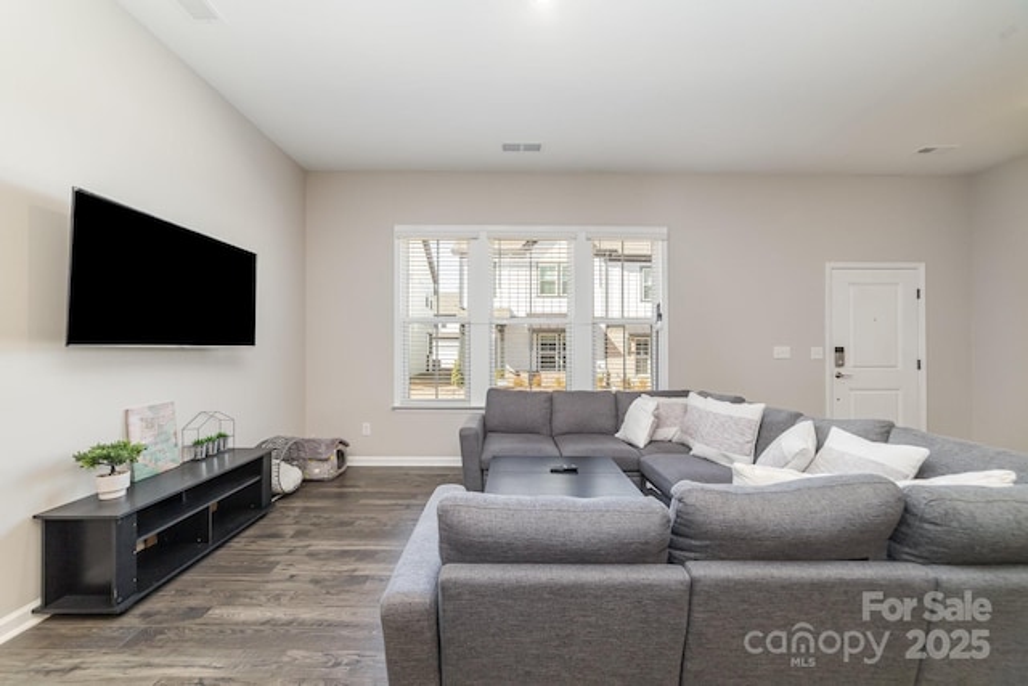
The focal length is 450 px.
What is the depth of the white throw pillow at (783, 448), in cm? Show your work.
Opposite edges: (760, 453), (816, 452)
Physical size ≈ 29.3 cm
Size in the image = √((816 - 760)² + (453 - 452)²) = 56 px
Depth = focal length · physical size / size in the image = 450 · 29.3 / 56 = 235.4 cm
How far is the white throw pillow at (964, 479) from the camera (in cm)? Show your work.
Opposite edges: (897, 483), (1015, 482)
Physical size ≈ 37.5 cm
Size in the image = √((1015 - 897)² + (483 - 482)²) = 118 px
Depth = focal length · physical size / size in the image = 450 · 37.5 / 118 = 143.0 cm
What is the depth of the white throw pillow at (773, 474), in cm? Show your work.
Opposite edges: (731, 475), (815, 475)
Physical size ≈ 29.8 cm
Size in the image = 815 - 731 = 84 px
Depth = focal length · physical size / size in the image = 450 · 29.8 / 84 = 159.6 cm
